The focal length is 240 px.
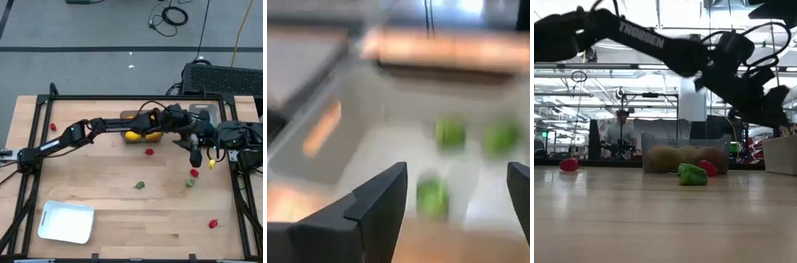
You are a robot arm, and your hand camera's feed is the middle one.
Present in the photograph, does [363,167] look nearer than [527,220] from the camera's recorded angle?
No

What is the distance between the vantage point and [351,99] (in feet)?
0.801

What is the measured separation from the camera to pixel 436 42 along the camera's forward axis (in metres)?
0.402

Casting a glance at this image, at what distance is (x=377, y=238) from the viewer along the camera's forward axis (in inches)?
2.62

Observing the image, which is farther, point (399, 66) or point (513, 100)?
point (399, 66)

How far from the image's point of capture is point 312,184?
20.4cm

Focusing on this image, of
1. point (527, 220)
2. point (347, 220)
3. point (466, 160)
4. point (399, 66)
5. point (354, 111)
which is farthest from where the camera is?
point (399, 66)

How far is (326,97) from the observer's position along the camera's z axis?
22.0 centimetres

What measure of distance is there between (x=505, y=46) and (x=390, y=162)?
26.2cm

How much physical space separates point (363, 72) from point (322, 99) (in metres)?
0.051

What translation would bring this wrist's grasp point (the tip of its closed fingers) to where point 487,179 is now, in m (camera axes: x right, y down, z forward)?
(0.054, 0.025, 0.106)

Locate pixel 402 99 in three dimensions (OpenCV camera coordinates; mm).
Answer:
(5, -34, 255)

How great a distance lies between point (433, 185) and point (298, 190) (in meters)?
0.098

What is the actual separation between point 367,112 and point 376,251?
0.676 ft

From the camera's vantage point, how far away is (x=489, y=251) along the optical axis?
0.172m

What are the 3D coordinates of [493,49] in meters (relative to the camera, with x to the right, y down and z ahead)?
(0.148, -0.129, 0.353)

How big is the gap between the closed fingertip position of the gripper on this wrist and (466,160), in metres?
0.131

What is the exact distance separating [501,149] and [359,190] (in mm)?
180

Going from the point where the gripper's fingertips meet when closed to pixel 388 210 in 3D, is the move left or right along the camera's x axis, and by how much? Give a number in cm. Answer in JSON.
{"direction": "left", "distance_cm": 3.2}

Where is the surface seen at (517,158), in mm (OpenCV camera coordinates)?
(117, 27, 217)

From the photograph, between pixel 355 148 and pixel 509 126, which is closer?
pixel 509 126

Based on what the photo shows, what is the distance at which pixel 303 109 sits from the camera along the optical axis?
0.974 feet

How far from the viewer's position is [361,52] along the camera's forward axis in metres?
0.404

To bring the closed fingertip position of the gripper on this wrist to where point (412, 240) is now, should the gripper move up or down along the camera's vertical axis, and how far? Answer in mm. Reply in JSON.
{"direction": "down", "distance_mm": 68}

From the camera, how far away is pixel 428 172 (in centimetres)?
23.1

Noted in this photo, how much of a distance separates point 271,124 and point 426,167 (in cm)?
18.7

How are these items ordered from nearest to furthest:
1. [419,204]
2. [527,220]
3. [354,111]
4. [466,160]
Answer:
[527,220]
[419,204]
[466,160]
[354,111]
